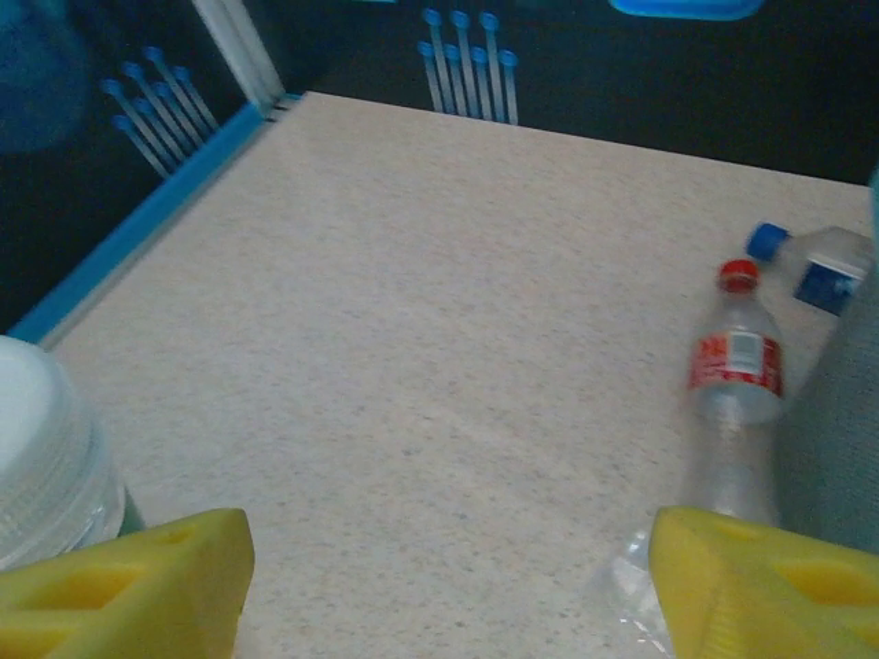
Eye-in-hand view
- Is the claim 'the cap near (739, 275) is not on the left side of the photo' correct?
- yes
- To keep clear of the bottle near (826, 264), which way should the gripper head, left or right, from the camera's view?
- left
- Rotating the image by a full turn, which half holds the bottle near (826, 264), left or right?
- right
